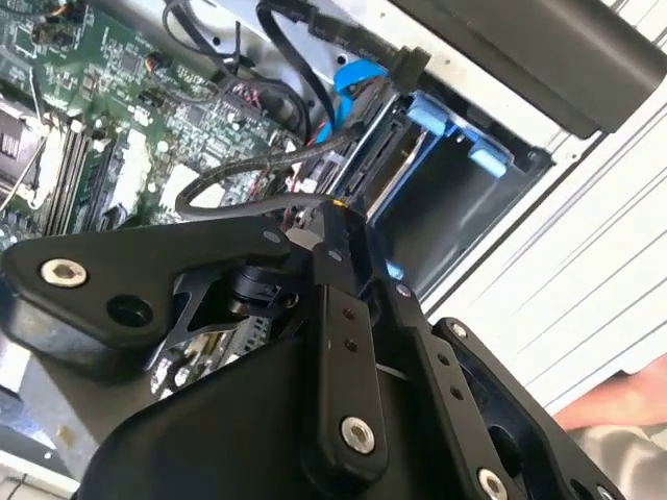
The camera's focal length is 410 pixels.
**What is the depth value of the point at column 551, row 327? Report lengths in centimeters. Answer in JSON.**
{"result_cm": 39.4}

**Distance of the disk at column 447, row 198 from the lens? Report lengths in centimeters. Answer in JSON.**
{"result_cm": 24.5}

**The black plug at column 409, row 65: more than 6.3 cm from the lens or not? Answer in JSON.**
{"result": true}

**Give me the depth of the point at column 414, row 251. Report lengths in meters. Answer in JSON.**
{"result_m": 0.253}

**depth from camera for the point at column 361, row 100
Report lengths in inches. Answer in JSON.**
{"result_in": 8.1}

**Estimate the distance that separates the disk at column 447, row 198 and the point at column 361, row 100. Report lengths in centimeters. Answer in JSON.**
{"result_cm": 8.0}

